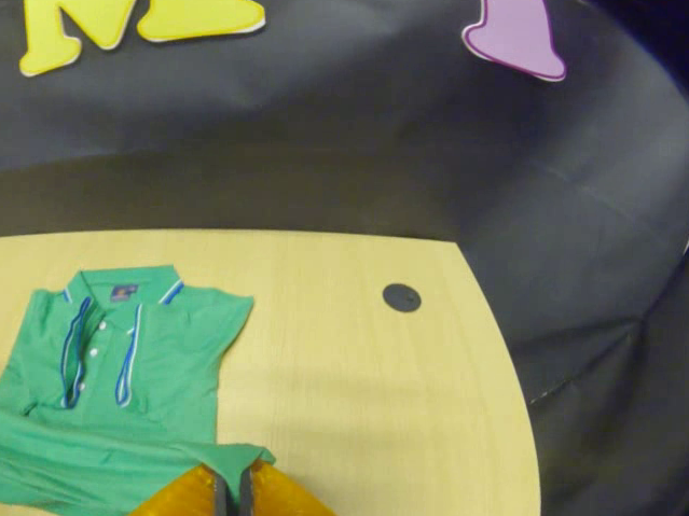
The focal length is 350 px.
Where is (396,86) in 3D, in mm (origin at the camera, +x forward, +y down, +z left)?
(361, -228, -77)

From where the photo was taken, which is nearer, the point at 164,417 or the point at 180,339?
the point at 164,417

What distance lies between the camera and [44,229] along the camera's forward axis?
46.2 centimetres

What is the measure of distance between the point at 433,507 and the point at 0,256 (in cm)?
81.1

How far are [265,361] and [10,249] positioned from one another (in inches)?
22.47

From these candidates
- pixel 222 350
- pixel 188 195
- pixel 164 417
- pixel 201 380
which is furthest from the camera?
pixel 188 195

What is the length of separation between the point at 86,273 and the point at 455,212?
1.928 ft

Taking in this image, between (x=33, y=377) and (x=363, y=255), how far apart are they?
49.8 centimetres

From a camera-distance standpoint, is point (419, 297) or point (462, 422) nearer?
point (462, 422)

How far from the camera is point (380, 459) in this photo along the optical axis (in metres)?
0.28

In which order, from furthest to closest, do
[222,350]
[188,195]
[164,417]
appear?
[188,195] > [222,350] > [164,417]

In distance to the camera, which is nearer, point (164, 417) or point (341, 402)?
point (164, 417)

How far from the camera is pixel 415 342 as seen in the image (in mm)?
415

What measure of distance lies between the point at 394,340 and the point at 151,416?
0.29 m

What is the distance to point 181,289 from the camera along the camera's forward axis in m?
0.42

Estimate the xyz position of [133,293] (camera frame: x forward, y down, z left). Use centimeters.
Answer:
(39.4, 4.8, 27.8)

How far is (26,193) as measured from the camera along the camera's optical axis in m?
0.39

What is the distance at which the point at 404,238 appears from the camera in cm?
60.1

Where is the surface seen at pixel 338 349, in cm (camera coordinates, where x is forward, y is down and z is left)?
(38.5, 11.8, 0.5)

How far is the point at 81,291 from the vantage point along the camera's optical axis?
0.37 m

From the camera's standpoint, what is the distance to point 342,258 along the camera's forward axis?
53.0 cm

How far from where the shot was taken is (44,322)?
0.32 m

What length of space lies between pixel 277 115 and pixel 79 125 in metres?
0.27
